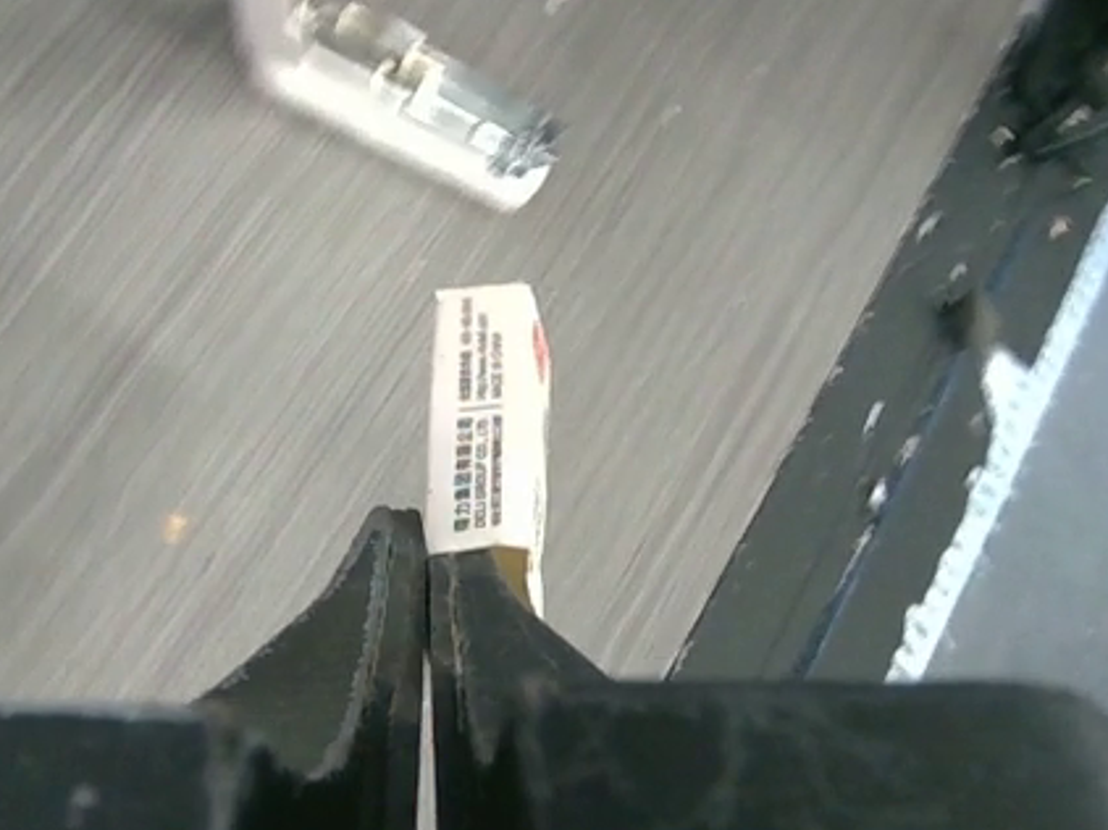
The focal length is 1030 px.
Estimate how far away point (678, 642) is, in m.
0.39
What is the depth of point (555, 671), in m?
0.09
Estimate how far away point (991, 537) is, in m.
0.48
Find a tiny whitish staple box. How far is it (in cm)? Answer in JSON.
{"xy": [487, 453], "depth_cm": 13.7}
